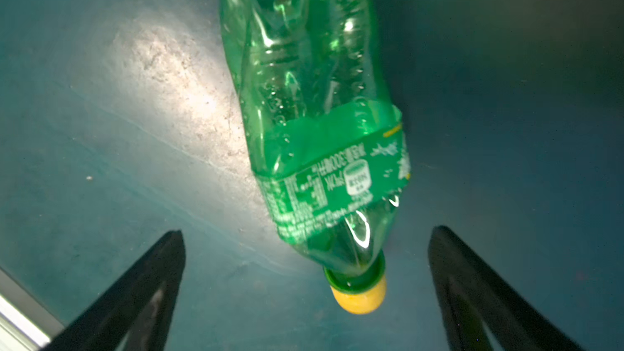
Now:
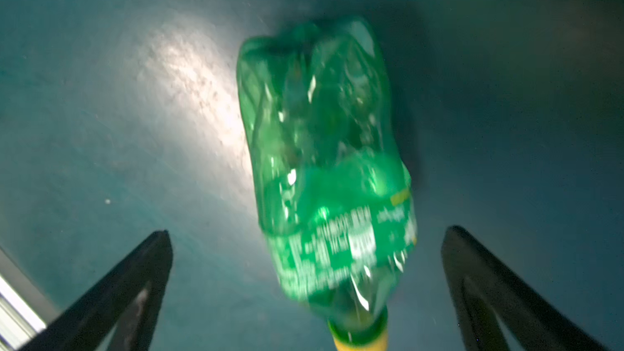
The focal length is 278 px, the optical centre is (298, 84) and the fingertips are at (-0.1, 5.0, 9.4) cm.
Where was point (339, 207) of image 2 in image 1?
[333, 145]
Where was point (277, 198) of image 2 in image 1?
[269, 140]
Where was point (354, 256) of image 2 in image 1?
[351, 194]
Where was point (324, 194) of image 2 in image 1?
[317, 133]
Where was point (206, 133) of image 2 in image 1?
[190, 96]
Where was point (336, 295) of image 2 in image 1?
[333, 241]
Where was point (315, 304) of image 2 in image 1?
[314, 250]
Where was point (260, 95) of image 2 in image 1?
[246, 27]
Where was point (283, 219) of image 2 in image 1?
[277, 160]
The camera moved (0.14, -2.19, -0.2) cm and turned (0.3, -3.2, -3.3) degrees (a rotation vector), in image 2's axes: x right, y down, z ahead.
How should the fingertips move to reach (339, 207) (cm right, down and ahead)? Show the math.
Match in image 1: (333, 145)
Lens distortion: small
Corrected for the turn = (333, 145) rotated by (-0.3, 3.2, 3.3) degrees = (345, 149)
Disparity in y = 149 − 207 = -58 px
Pixels from centre = 149 − 84 = 65 px
Depth = (focal length × move down − pixels from centre × move ahead) / disparity = (278 × (-2.19) − 65 × (-0.2)) / (-58) = (-608.82 − (-13)) / (-58) = -595.82 / (-58) = 10.3 cm
Right of the camera ≈ 1.5 cm
Down from the camera ≈ 4.3 cm
Offset = (right, down, depth) − fingertips = (1.5, 4.3, 10.3) − (-0.1, 5.0, 9.4) = (1.6, -0.7, 0.9) cm
Is that point where the fingertips would close? maybe
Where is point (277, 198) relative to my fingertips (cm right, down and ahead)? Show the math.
Match in image 1: (269, 140)
Lens distortion: small
Corrected for the turn = (269, 140) rotated by (-0.3, 3.2, 3.3) degrees = (281, 140)
Disparity in y = 140 − 198 = -58 px
Pixels from centre = 140 − 84 = 56 px
Depth = (focal length × move down − pixels from centre × move ahead) / disparity = (278 × (-2.19) − 56 × (-0.2)) / (-58) = (-608.82 − (-11.2)) / (-58) = -597.62 / (-58) = 10.3 cm
Right of the camera ≈ -0.8 cm
Down from the camera ≈ 4.0 cm
Offset = (right, down, depth) − fingertips = (-0.8, 4.0, 10.3) − (-0.1, 5.0, 9.4) = (-0.7, -1.0, 0.9) cm
Is that point where the fingertips would close? maybe
